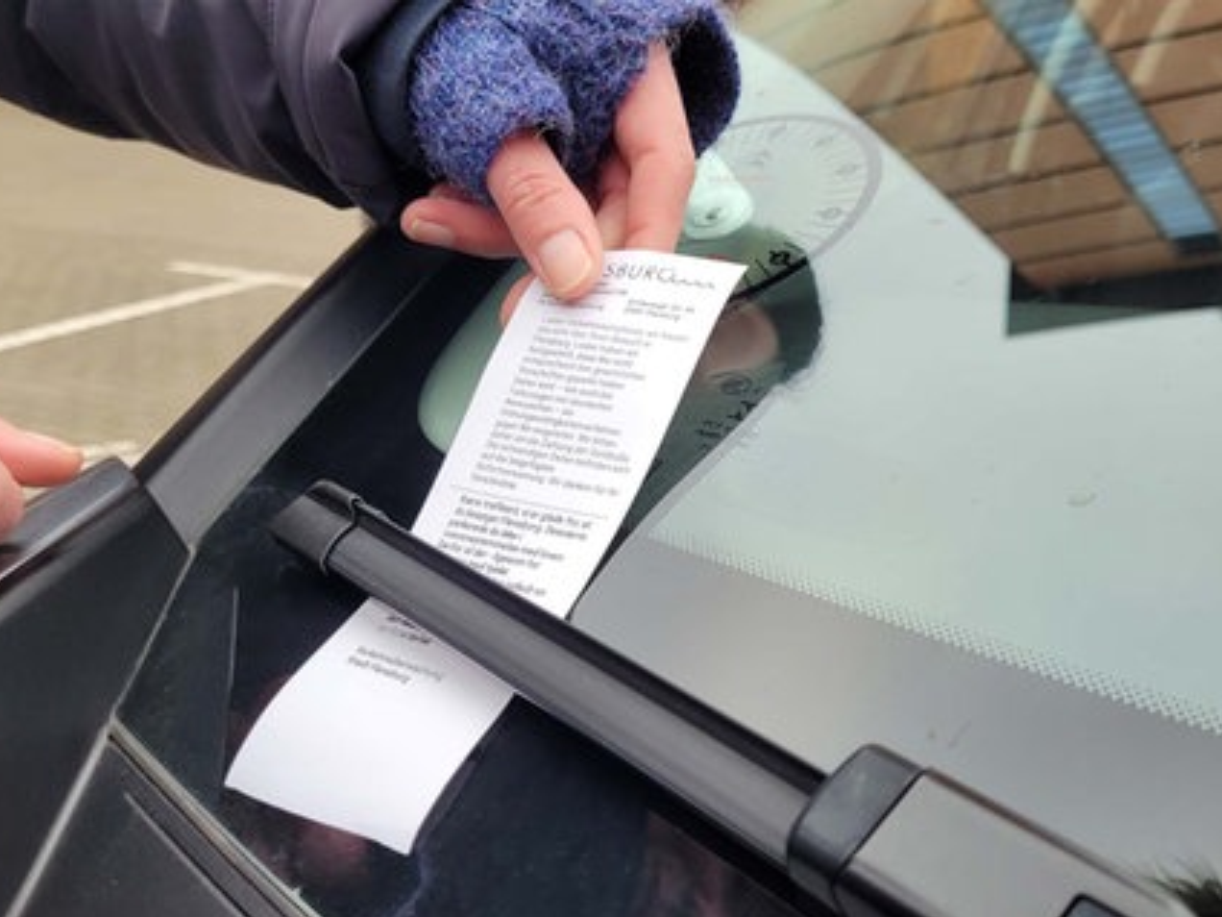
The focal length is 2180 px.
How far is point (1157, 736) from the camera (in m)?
0.490
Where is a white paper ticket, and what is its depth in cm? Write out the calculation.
Position in the image: (505, 529)
Endpoints: (309, 817), (684, 258)
Span in the image = sqrt((684 - 309)^2 + (817 - 258)^2) = 673 px
Physical span ≈ 17.5 cm
Depth = focal length * physical span / span in the image = 2180 * 17.5 / 673 = 56.7 cm
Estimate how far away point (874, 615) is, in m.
0.533
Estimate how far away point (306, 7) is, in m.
0.634
